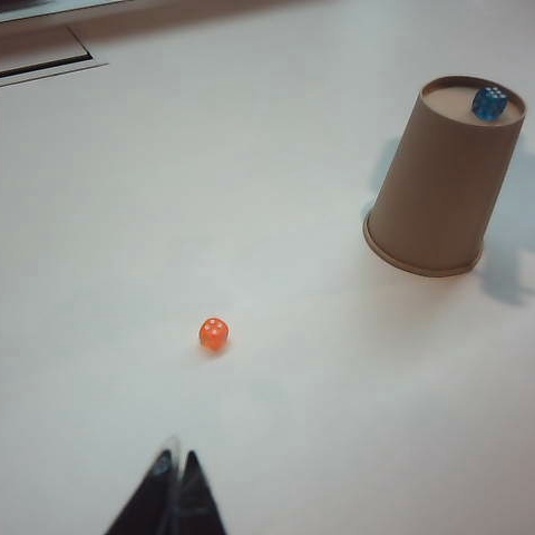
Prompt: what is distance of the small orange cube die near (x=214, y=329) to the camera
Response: 25.8 cm

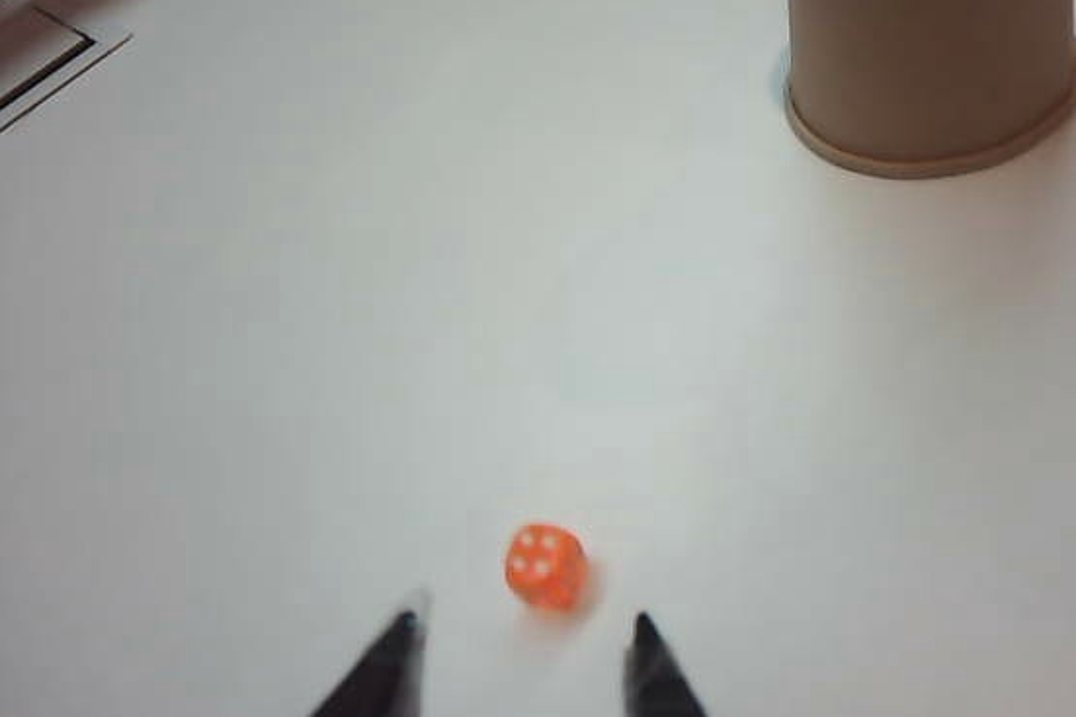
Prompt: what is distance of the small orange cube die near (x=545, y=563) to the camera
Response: 16.2 cm

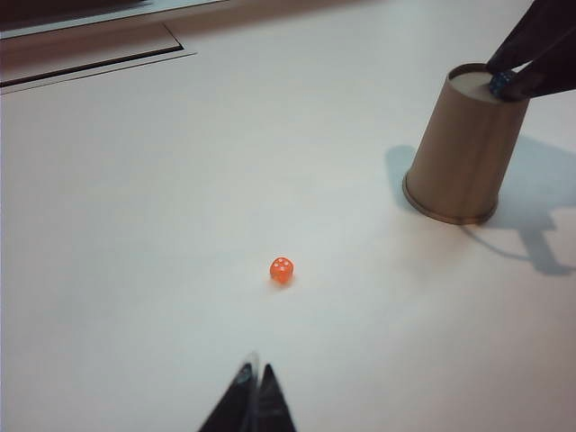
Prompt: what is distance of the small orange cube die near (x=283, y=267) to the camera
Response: 25.7 cm

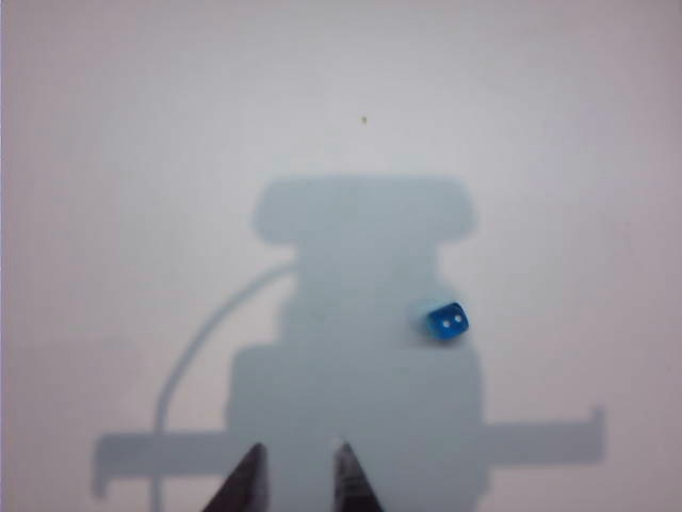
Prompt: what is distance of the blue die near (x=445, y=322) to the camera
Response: 17.6 cm

